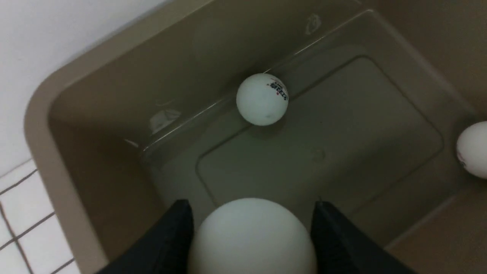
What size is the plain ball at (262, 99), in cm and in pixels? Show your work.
Physical size ≈ 4.0 cm
Endpoints: (262, 73), (262, 125)
Apparent size = 125 - 73 = 52 px
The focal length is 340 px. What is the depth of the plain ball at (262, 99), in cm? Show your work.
Depth = focal length * physical size / apparent size = 340 * 4.0 / 52 = 26.2 cm
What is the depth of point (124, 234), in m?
0.20
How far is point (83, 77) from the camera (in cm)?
20.1
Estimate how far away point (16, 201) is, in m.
0.27
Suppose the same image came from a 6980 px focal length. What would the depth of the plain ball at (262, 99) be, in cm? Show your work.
Depth = focal length * physical size / apparent size = 6980 * 4.0 / 52 = 536.9 cm
